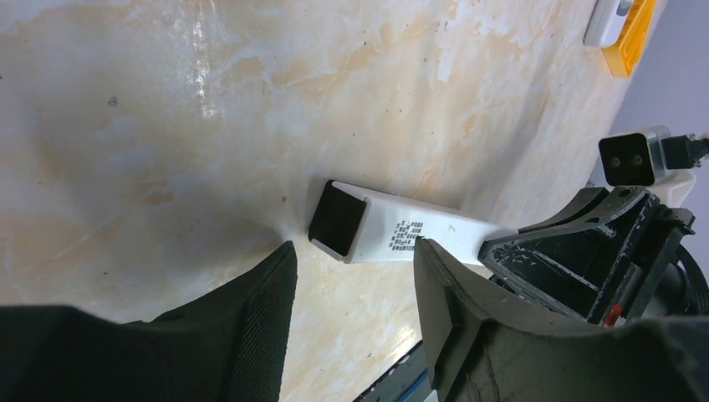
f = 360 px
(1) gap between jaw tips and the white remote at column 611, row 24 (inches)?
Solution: 12.5
